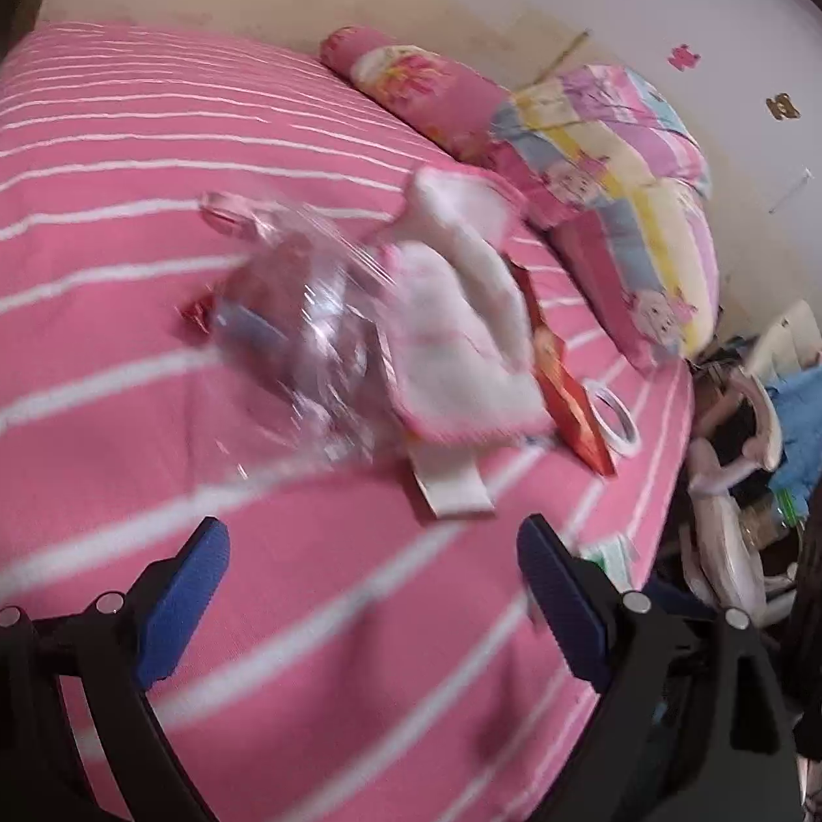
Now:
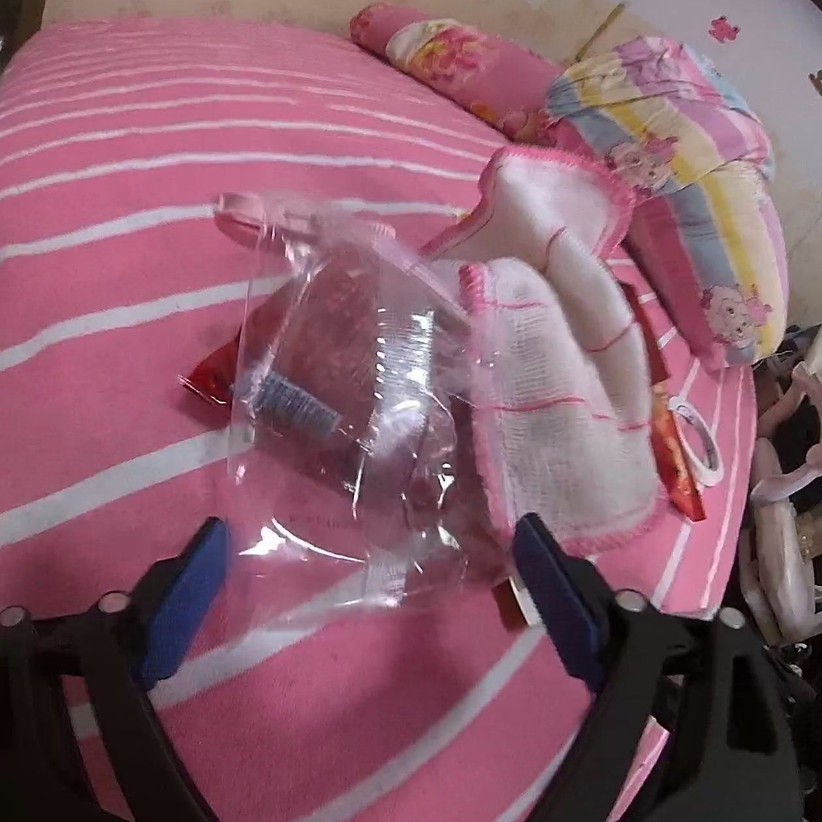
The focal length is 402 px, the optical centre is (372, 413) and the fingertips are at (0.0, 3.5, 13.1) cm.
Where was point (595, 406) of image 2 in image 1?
[478, 344]
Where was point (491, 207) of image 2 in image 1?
[407, 207]
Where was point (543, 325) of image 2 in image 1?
[438, 286]
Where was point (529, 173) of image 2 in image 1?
[441, 181]
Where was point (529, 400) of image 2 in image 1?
[425, 334]
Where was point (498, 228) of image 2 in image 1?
[412, 222]
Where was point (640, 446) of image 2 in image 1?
[525, 382]
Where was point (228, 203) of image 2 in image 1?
[210, 200]
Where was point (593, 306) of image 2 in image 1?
[482, 276]
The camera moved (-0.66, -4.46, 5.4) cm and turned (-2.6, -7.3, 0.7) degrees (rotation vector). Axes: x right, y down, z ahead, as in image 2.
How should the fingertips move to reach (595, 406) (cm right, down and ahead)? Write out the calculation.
Same point in image 1: (478, 344)
Lens distortion: large, but it mostly cancels out here
With the camera's turn undone = (478, 344) rotated by (2.6, 7.3, -0.7) degrees = (535, 320)
Parallax in y = 320 − 406 = -86 px
Pixels from centre = 320 − 413 = -93 px
Depth = (focal length × move down − pixels from centre × move ahead) / parallax = (402 × (-4.46) − (-93) × 5.4) / (-86) = (-1792.92 − (-502.2)) / (-86) = -1290.72 / (-86) = 15.0 cm
Right of the camera ≈ 9.3 cm
Down from the camera ≈ -0.3 cm
From the fingertips = (right, down, depth) − fingertips = (9.3, -0.3, 15.0) − (0.0, 3.5, 13.1) = (9.3, -3.8, 1.9) cm
Would the fingertips close on that exact spot? no
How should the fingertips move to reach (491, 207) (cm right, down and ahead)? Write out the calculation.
Same point in image 1: (407, 207)
Lens distortion: too large to triangulate
Depth by eye ≈ 17.1 cm
Right of the camera ≈ 5.8 cm
Down from the camera ≈ -10.0 cm
From the fingertips = (right, down, depth) − fingertips = (5.8, -10.0, 17.1) − (0.0, 3.5, 13.1) = (5.8, -13.5, 4.0) cm
Would the fingertips close on that exact spot? no
